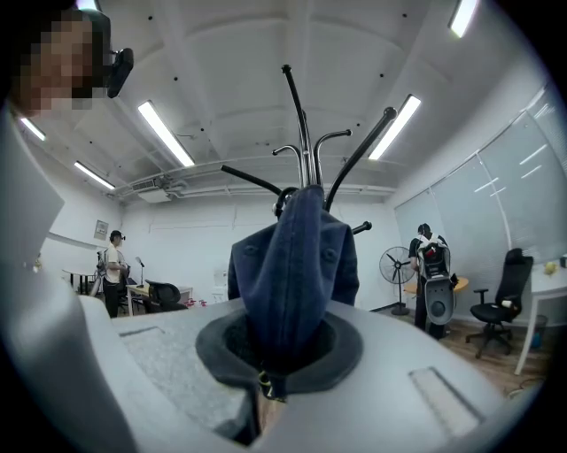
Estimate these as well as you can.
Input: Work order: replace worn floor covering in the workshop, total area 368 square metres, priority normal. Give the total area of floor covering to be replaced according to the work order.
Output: 368 square metres
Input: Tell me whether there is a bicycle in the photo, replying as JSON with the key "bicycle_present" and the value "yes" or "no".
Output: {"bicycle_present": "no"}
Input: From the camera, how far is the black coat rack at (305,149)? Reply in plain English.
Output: Roughly 26cm from the viewpoint.
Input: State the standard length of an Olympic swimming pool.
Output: 50 metres
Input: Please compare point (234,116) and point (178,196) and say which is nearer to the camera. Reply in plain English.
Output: Should be point (234,116).
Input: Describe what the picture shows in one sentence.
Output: A fisheye view of a bright white room shows dark blue fabric in front of a rack with curved arms, with people, office chairs and a standing fan in the background.
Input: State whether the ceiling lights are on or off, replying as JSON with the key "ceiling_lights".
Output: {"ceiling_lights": "on"}
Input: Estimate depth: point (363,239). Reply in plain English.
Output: Somewhere near 284cm.
